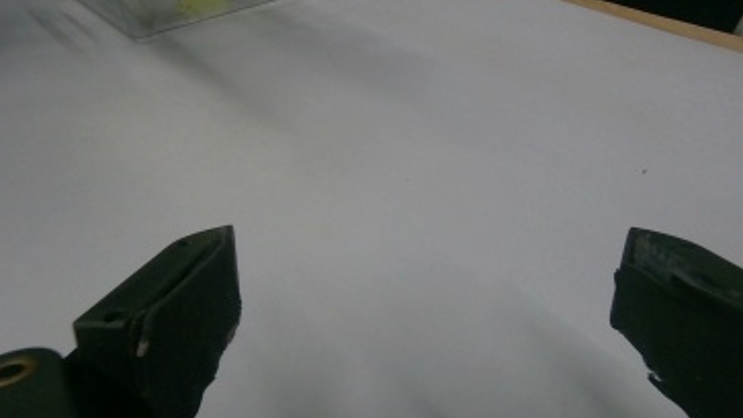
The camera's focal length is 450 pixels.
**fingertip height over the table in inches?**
About 2.2 inches

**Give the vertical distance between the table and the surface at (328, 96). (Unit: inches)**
About 0.0 inches

